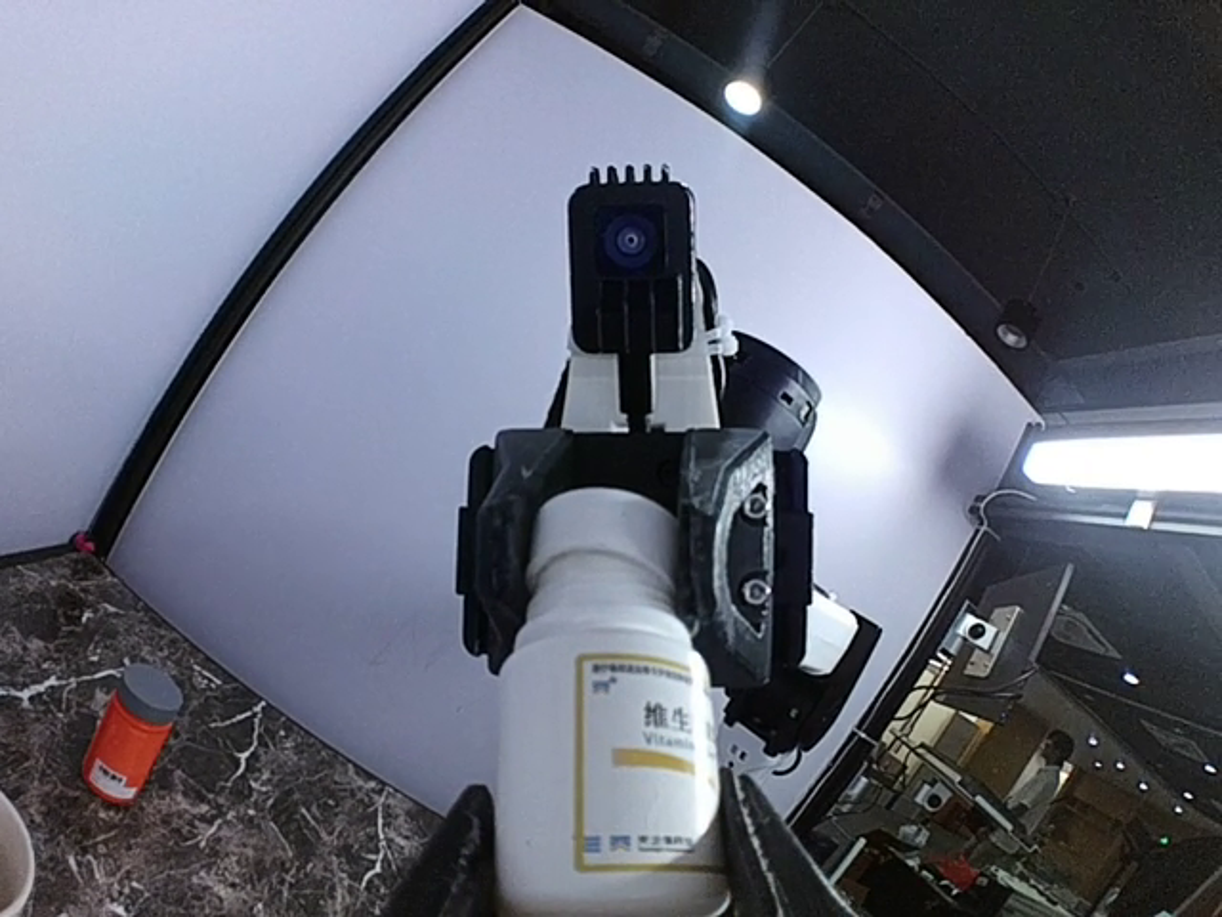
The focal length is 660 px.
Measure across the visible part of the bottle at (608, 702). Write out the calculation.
Actual span: about 3.0 cm
Opposite edges: (501, 702), (711, 702)
Span in the image = 711 - 501 = 210 px
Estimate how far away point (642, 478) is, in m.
0.172
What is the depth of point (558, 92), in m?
0.787
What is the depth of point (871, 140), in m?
2.480
